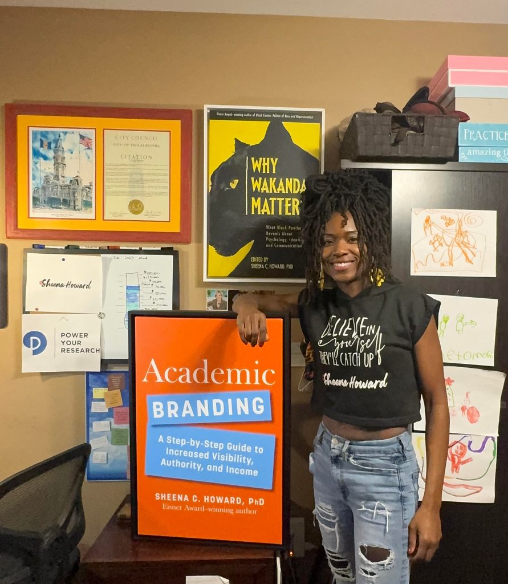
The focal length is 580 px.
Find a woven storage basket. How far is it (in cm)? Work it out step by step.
Pixel: (413, 144)
Endpoints: (344, 138), (456, 137)
Size in the image = sqrt((456 - 344)**2 + (138 - 137)**2) = 112 px
True size ~ 34.6 cm
Depth = focal length * true size / size in the image = 580 * 34.6 / 112 = 179.2 cm
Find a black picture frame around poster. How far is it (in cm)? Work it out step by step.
Pixel: (284, 426)
Endpoints: (196, 311), (235, 543)
Size in the image = sqrt((235 - 196)**2 + (543 - 311)**2) = 235 px
True size ~ 72.2 cm
Depth = focal length * true size / size in the image = 580 * 72.2 / 235 = 178.2 cm
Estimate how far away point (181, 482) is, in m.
1.800
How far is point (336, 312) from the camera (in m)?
1.686
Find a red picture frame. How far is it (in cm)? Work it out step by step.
Pixel: (97, 173)
Endpoints: (6, 168), (190, 178)
Size in the image = sqrt((190 - 6)**2 + (178 - 168)**2) = 184 px
True size ~ 67.8 cm
Depth = focal length * true size / size in the image = 580 * 67.8 / 184 = 213.7 cm
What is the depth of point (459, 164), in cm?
181.4
